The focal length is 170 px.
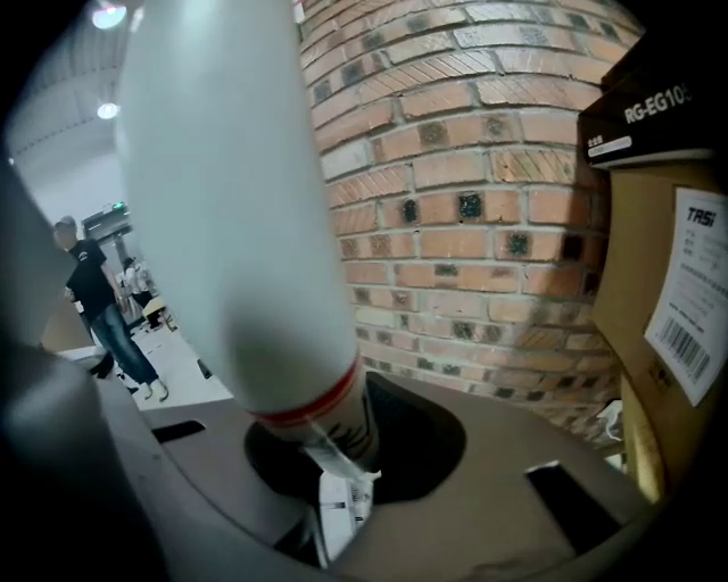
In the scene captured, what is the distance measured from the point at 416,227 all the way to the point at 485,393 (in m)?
0.437

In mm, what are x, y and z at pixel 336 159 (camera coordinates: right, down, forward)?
(-43, -254, 289)

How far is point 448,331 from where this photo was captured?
1.071 ft

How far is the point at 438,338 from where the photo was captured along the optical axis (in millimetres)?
347

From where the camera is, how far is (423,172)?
230mm

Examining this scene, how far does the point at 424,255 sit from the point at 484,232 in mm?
105

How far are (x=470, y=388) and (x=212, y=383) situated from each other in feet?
5.282

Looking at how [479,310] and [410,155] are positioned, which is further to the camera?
[479,310]

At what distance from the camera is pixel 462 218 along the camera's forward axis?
0.760 ft

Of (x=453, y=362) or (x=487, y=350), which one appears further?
(x=453, y=362)

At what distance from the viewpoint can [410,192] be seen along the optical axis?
25.5 cm

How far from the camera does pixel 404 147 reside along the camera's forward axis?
0.734 ft

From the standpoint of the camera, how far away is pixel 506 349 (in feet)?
0.885

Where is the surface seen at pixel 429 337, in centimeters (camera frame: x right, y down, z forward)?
(15.9, 10.8, 35.8)

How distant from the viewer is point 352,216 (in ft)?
1.085

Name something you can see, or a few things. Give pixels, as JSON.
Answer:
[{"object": "person", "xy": [98, 301]}, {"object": "white handle", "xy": [233, 216]}]

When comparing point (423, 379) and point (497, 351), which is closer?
point (497, 351)

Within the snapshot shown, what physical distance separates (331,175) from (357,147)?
0.079 meters
